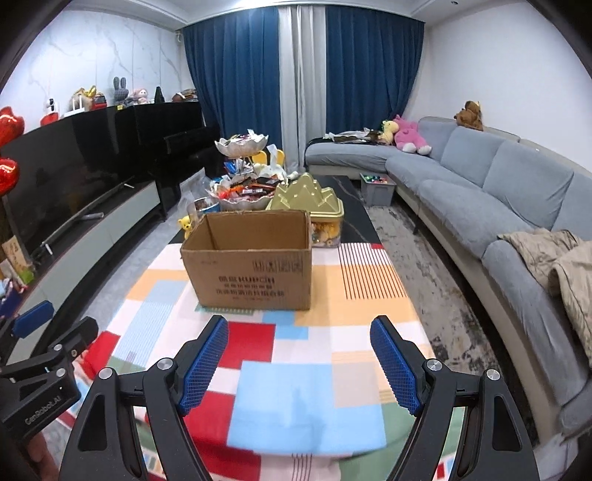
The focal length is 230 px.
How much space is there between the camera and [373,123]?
2.381 metres

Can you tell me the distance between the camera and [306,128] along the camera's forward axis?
2457mm

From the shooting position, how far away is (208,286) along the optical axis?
40.8 centimetres

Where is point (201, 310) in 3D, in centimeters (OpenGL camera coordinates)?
(-20.8, -11.9, -44.3)

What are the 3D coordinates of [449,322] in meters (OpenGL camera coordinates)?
(0.667, -0.303, -0.824)

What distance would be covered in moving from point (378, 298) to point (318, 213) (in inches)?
10.04

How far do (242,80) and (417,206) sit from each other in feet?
7.776

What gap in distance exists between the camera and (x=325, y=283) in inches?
20.09

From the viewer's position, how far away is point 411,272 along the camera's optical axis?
1.115m

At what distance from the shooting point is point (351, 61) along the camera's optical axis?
6.300ft

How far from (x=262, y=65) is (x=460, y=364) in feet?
10.318

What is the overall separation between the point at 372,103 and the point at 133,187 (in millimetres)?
2723

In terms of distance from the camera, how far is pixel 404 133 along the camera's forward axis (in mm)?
2028

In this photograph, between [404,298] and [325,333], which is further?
[404,298]

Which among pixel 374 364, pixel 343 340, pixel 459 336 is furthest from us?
pixel 459 336

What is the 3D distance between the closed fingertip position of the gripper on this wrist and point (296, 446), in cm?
24.8

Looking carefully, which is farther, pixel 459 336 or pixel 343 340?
pixel 459 336

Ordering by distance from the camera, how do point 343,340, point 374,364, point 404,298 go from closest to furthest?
point 374,364 < point 343,340 < point 404,298

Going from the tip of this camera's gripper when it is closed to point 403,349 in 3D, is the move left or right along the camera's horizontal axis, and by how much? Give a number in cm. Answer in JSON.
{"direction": "right", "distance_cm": 4.4}

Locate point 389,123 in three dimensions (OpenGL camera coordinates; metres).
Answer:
(1.043, 1.520, -2.185)

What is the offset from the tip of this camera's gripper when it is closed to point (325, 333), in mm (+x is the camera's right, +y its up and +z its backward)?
(46, -107, -269)

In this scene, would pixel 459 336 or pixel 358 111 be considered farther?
pixel 358 111

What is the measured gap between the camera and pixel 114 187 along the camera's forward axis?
1358 mm

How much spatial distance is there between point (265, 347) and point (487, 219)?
101.0 cm

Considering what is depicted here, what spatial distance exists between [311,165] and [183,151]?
4.016 ft

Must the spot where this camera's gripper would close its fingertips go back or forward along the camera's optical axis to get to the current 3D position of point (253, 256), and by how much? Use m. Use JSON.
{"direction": "forward", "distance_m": 0.232}

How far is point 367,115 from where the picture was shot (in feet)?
7.659
